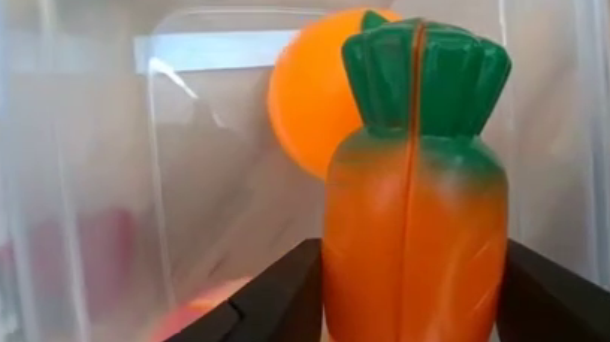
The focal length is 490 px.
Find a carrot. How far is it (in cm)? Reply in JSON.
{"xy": [417, 185], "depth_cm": 8.4}
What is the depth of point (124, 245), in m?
0.16
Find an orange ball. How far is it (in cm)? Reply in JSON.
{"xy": [314, 112], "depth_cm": 13.7}
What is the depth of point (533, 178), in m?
0.22
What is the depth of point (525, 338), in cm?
8.8
